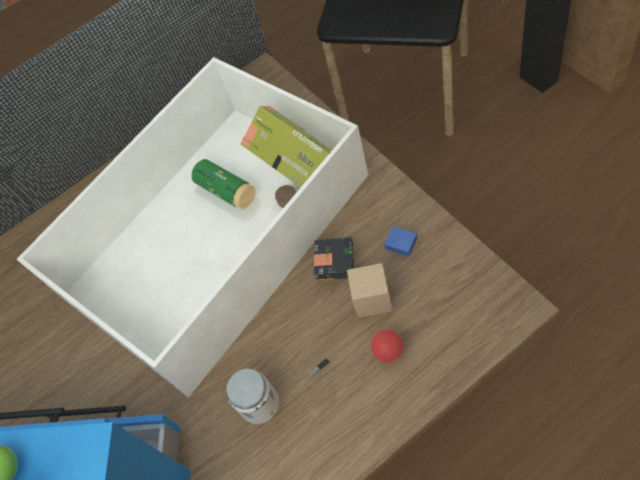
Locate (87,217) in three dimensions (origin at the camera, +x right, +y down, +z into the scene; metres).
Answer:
(-0.487, -0.047, 1.446)

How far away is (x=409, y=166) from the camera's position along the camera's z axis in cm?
241.6

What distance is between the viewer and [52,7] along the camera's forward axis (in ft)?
10.64

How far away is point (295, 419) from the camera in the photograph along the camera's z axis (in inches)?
49.92

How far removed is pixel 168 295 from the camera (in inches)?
57.00

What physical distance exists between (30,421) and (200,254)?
0.47 m

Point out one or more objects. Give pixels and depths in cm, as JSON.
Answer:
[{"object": "block", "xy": [400, 241], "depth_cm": 138.6}]

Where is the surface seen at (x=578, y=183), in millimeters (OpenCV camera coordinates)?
(845, -185, 2258)

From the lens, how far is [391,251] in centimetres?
140.4

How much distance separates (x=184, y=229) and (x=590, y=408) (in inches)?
47.73

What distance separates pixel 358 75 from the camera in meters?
2.67

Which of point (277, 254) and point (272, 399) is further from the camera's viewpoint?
point (277, 254)

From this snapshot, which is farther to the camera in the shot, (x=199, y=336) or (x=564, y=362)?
(x=564, y=362)

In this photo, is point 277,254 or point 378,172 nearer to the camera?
point 277,254

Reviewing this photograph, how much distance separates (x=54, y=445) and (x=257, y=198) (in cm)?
71.2

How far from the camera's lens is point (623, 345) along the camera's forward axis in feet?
6.47

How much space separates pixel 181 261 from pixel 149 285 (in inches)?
3.30

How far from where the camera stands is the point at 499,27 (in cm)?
266.1
